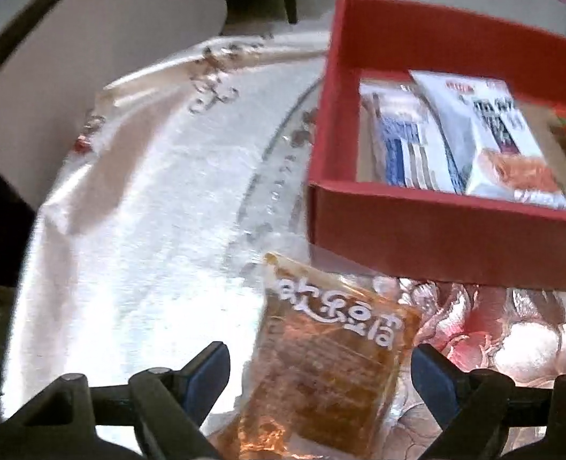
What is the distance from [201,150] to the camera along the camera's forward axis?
256mm

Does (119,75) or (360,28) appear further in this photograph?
(119,75)

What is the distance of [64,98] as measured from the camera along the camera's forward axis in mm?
245

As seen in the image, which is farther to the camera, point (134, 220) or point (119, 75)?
point (119, 75)

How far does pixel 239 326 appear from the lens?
191mm

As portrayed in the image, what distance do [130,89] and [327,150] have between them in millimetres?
196

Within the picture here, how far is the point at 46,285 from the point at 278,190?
14.6 centimetres

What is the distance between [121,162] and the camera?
24.0 centimetres

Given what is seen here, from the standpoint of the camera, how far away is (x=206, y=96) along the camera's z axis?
0.289 m

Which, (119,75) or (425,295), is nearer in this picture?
(425,295)

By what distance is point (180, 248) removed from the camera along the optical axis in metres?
0.217

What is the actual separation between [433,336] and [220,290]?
4.32 inches

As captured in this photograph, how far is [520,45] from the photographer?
0.236 m

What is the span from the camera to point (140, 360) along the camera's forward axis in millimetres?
185

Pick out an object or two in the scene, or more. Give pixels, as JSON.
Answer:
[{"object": "orange snack pack", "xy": [322, 367]}]

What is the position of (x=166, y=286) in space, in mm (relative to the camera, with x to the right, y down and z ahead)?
(-62, 30, 205)

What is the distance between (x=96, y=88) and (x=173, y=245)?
0.169m

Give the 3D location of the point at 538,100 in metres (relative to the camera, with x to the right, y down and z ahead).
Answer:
(0.208, -0.112, 0.267)
